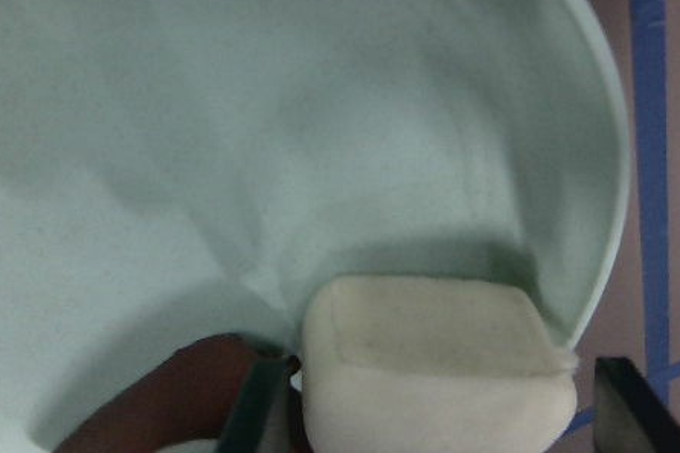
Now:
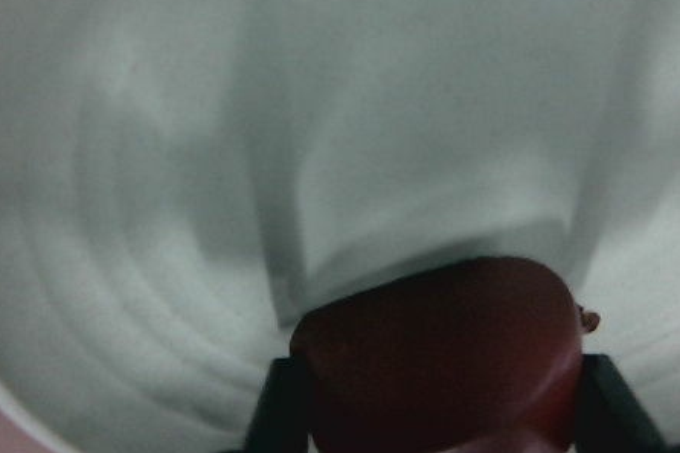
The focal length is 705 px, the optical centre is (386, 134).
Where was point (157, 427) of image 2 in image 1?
out of view
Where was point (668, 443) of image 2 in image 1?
on the gripper
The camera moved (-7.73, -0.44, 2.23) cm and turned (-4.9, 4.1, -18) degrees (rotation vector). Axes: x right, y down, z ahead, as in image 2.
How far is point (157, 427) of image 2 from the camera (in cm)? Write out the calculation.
Match in image 1: out of view, so can't triangulate
Depth by eye ≈ 14.5 cm
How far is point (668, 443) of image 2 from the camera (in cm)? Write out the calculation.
Match in image 1: it moves with the camera, so can't triangulate
Depth by eye ≈ 11.5 cm
